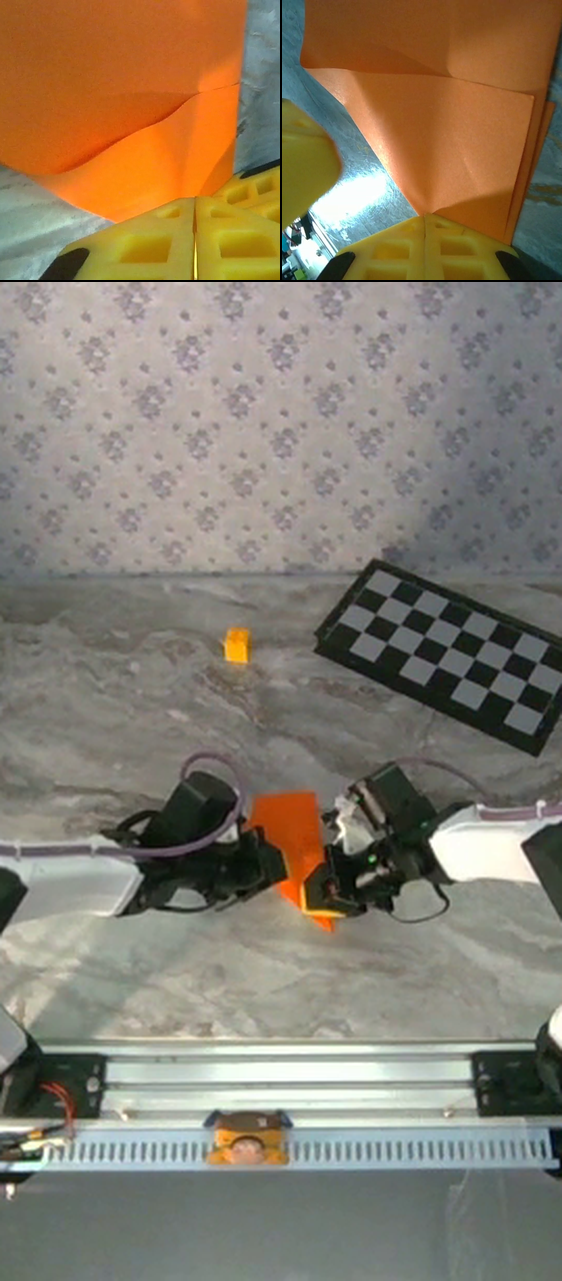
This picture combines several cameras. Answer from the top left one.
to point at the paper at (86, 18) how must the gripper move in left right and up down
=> 1.1 inches to the left, then 2.1 inches up
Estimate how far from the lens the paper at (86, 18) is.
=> Roughly 3.3 inches
